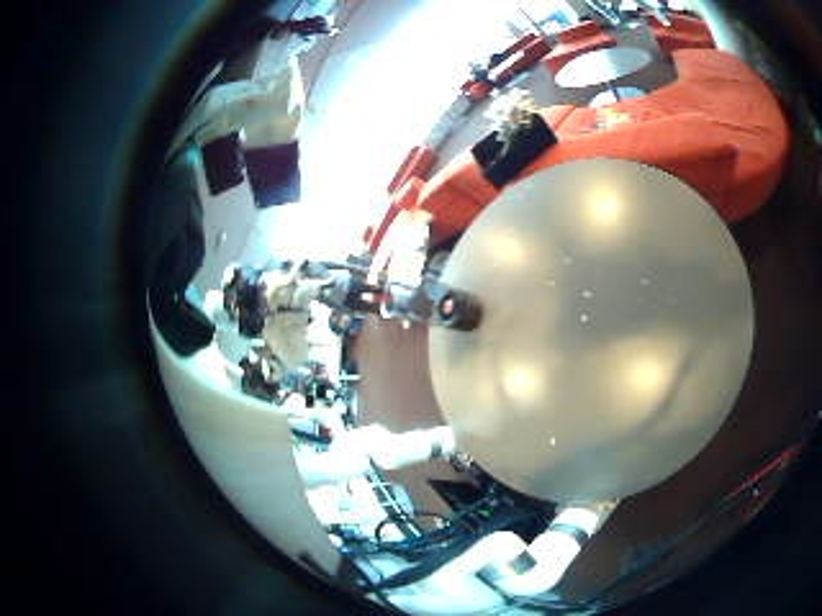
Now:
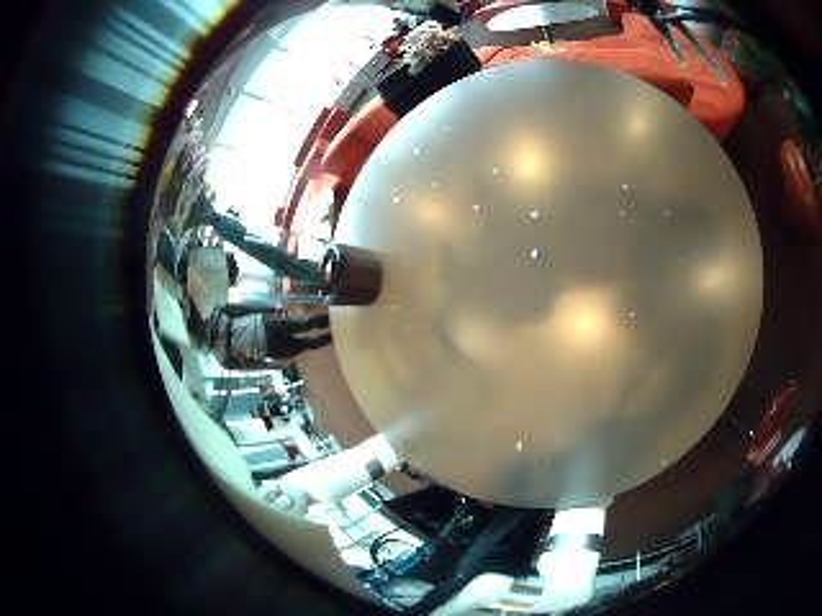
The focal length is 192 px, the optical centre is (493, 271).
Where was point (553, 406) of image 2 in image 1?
[579, 417]
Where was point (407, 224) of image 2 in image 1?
[504, 283]
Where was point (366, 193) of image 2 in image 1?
[471, 251]
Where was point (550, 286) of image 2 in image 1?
[591, 340]
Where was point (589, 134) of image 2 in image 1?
[630, 240]
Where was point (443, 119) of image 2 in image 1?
[532, 208]
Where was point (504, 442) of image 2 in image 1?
[542, 439]
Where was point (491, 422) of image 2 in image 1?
[538, 423]
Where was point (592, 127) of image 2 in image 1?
[633, 233]
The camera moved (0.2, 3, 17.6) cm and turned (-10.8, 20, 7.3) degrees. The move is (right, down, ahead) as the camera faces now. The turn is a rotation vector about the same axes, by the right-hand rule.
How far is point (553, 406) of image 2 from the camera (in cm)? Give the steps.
Same point in image 1: (579, 417)
Lens distortion: too large to triangulate
Estimated depth ~ 20.2 cm
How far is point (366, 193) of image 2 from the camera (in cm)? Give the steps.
Same point in image 1: (471, 251)
Lens distortion: too large to triangulate
Estimated depth ~ 40.7 cm
